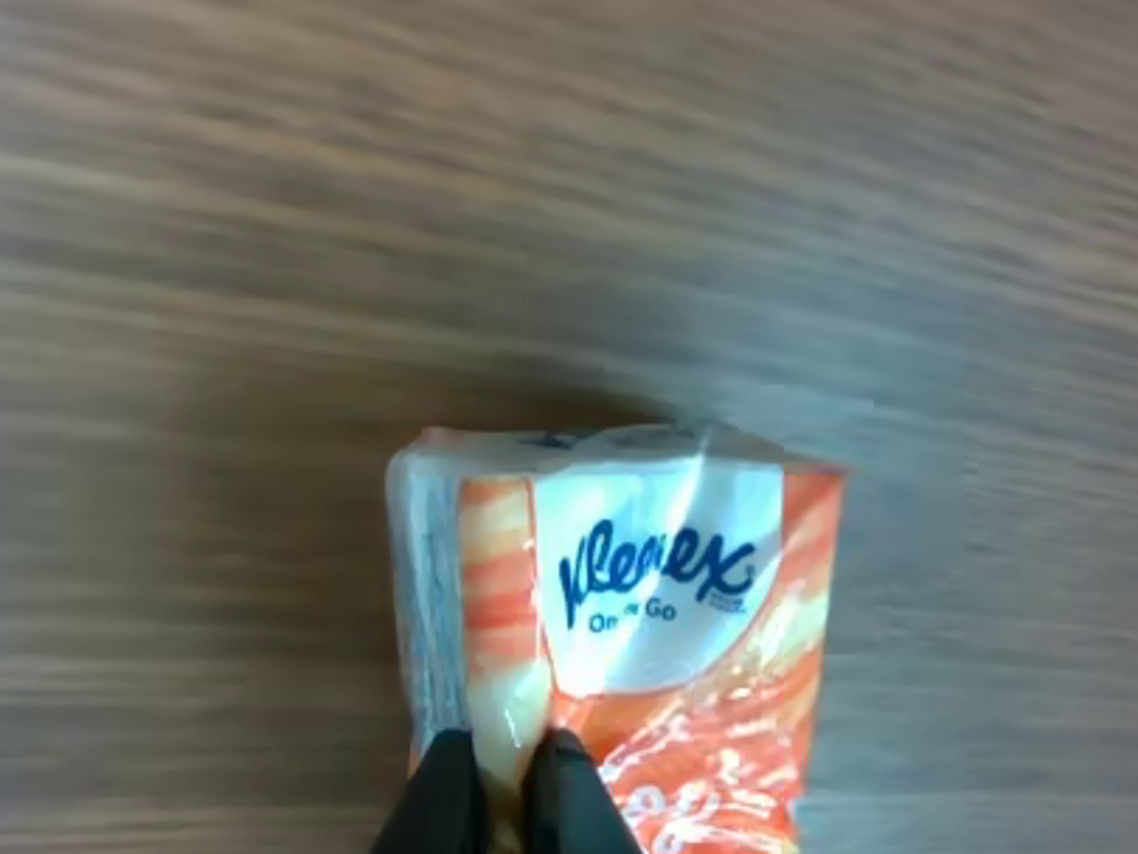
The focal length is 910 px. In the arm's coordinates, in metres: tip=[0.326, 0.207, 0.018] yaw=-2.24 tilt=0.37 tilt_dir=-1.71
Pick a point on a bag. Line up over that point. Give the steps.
Bag: at (616, 552)
Where the gripper would land: (436, 648)
Gap right in the image ≈ 0.011 m
Gap up in the image ≈ 0.024 m
Image right, in the arm's axes = (cos(yaw), sin(yaw)) = (cos(-2.24), sin(-2.24)) = (-0.620, -0.784)
Image up, in the arm's axes = (-sin(yaw), cos(yaw)) = (0.784, -0.620)
Move = gap right * image right + gap up * image up = 0.011 * (-0.620, -0.784) + 0.024 * (0.784, -0.620) = (0.012, -0.024) m
Target = tip + move = (0.326, 0.207) + (0.012, -0.024) = (0.338, 0.183) m
Length of the move = sqrt(0.012^2 + (-0.024)^2) = 0.027 m
Lined up to begin with (within 0.02 m)? 0.027 >= 0.02, so no
